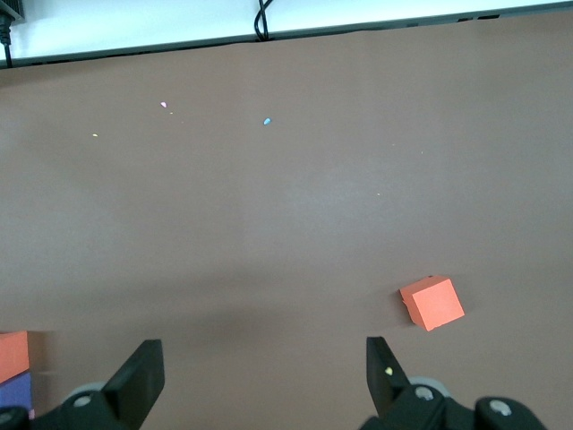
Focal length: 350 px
the orange block seen at x=431, y=302 distance from viewpoint = 51 cm
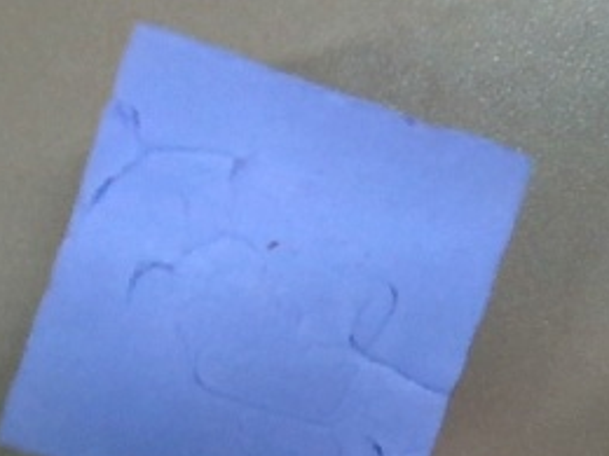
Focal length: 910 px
the spot at pixel x=256, y=319 distance from viewpoint = 13 cm
